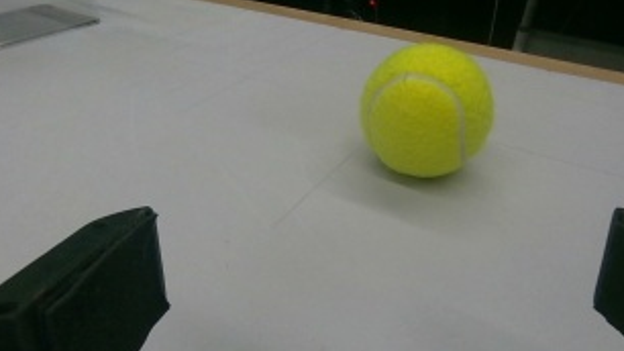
camera depth of the tennis ball: 7.8 inches.
the tennis ball real width: 2.4 inches.
